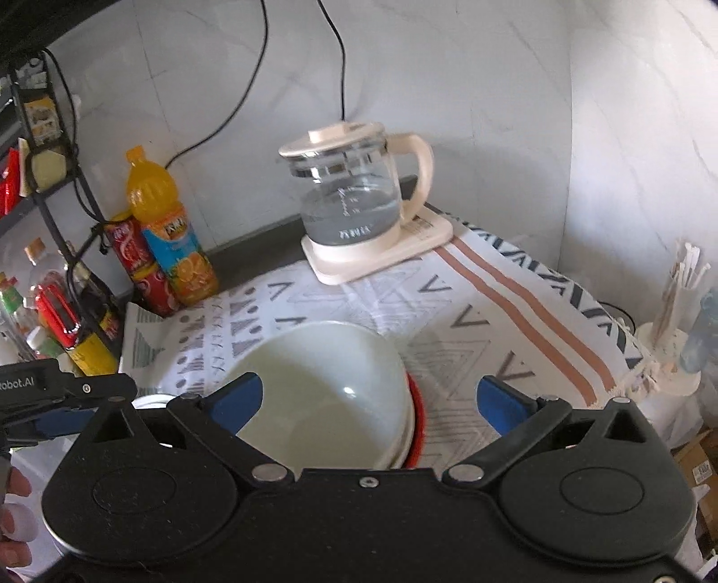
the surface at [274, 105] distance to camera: 19.5 inches
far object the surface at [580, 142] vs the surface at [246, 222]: the surface at [580, 142]
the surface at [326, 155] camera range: 15.9 inches
